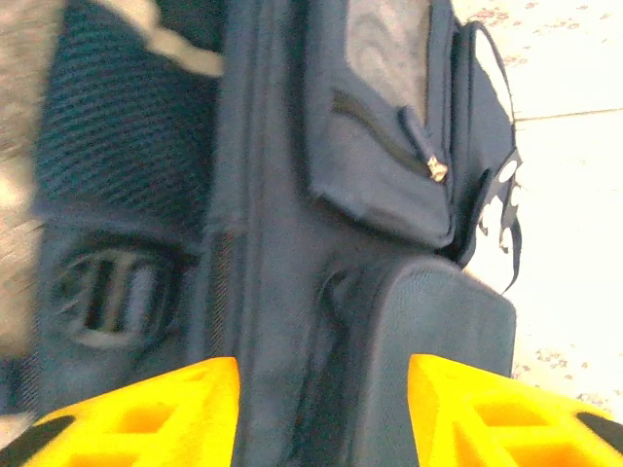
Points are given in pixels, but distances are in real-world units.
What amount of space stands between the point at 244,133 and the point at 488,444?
0.120m

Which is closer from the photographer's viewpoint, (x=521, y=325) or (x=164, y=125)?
(x=164, y=125)

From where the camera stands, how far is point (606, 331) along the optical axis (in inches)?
24.38

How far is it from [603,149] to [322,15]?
2.276ft

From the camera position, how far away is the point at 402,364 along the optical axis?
157 mm

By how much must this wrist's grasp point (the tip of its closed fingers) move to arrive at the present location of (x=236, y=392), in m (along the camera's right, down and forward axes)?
(-0.020, 0.005, 0.002)

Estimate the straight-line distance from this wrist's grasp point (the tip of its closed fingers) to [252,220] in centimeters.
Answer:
6.4

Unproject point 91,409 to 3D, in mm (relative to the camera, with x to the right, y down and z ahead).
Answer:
(-39, 31, 67)

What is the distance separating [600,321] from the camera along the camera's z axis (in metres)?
0.625

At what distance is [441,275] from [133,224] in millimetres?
135

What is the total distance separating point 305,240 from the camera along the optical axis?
156mm

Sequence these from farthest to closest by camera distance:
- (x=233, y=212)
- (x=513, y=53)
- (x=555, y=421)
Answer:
1. (x=513, y=53)
2. (x=233, y=212)
3. (x=555, y=421)

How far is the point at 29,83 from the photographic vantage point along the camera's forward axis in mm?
146

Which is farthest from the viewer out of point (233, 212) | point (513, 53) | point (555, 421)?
point (513, 53)

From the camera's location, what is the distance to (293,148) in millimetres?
152

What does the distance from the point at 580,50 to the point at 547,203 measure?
273 millimetres

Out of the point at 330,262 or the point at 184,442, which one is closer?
the point at 184,442

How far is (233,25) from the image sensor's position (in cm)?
14.6

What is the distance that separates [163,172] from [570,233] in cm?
72.7

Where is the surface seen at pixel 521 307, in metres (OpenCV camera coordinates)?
(0.390, 0.136, 0.695)

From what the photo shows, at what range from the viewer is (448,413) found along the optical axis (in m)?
0.066

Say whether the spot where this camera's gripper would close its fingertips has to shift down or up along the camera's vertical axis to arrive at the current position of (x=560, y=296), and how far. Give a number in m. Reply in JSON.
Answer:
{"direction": "down", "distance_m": 0.075}

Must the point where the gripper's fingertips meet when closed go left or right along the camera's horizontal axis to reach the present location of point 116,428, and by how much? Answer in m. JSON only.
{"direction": "left", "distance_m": 0.037}

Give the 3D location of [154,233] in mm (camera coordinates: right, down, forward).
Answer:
(-57, 0, 140)

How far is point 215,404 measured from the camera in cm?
7.9

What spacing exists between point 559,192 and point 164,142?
0.731 metres
